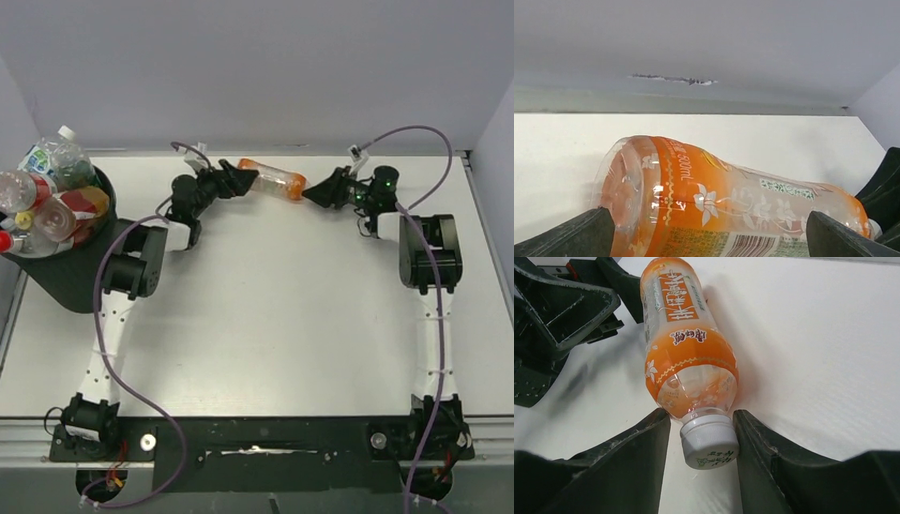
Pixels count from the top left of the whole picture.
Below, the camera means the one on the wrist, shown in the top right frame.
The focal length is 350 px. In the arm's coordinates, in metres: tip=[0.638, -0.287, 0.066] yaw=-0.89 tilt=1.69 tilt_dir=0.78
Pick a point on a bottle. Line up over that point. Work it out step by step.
Bottle: pixel (713, 210)
Going straight down, the gripper lands at: (708, 216)
Gap right in the image ≈ -0.001 m
Gap up in the image ≈ 0.001 m
Image right, in the arm's axes = (cos(yaw), sin(yaw)) = (cos(-0.89), sin(-0.89)) = (0.629, -0.777)
Image up, in the arm's axes = (-sin(yaw), cos(yaw)) = (0.777, 0.629)
Move = gap right · image right + gap up · image up = -0.001 · (0.629, -0.777) + 0.001 · (0.777, 0.629) = (0.000, 0.001) m
Goal = tip + move = (0.638, -0.287) + (0.000, 0.001) = (0.638, -0.286) m
Length of the move = √(0.000² + 0.001²) = 0.001 m
Lined up already (within 0.02 m)? 0.001 < 0.02, so yes
